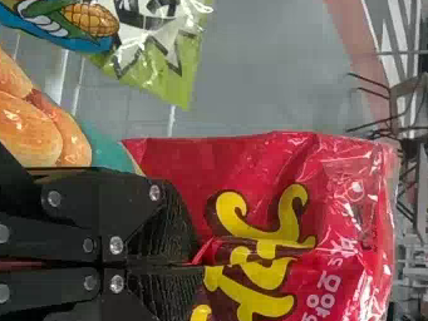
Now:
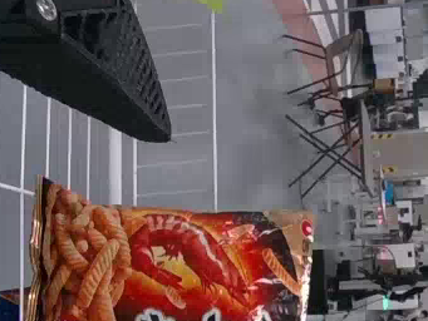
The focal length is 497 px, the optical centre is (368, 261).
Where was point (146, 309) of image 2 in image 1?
out of view
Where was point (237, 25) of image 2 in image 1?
[303, 62]
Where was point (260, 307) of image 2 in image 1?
out of view
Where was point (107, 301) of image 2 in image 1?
out of view
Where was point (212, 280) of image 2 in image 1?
out of view
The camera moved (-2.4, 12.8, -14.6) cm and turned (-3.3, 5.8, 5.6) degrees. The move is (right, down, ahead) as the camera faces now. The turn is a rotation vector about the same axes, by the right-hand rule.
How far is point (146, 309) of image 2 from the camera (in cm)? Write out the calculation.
In image 1: out of view, so can't triangulate
Depth by eye ~ 35.2 cm
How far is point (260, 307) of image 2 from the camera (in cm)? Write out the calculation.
In image 1: out of view, so can't triangulate
Depth by eye ~ 38.0 cm
